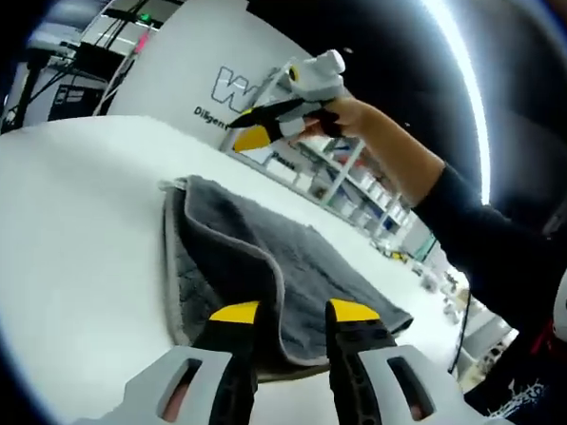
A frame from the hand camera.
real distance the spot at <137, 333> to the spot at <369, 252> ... 911 millimeters
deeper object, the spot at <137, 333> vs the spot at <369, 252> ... the spot at <369, 252>
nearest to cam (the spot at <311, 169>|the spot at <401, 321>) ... the spot at <401, 321>
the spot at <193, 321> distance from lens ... 97 millimeters
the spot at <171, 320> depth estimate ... 92 millimeters
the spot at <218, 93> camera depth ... 2204 millimeters
